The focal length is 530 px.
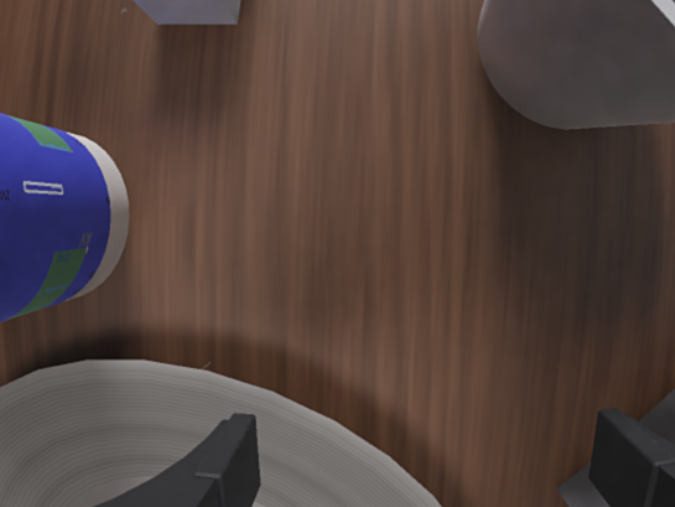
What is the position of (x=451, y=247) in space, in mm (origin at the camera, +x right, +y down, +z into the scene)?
(37, -2, 170)

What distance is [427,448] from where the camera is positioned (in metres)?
0.176

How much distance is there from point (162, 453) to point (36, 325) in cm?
6.7

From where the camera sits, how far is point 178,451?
169 mm

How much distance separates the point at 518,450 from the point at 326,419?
7.5 centimetres

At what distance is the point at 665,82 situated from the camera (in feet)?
0.248

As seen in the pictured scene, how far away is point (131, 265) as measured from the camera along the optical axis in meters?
0.173

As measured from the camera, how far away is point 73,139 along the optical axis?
0.498ft

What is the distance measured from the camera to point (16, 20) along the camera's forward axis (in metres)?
0.168

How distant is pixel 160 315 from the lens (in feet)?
0.572

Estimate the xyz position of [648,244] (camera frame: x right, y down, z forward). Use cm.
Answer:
(11.2, -0.3, 16.8)

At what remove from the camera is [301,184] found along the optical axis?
17.0 centimetres

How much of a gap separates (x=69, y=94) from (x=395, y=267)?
5.17 inches

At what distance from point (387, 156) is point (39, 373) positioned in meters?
0.136

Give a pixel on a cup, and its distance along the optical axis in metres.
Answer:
[661,67], 0.072 metres
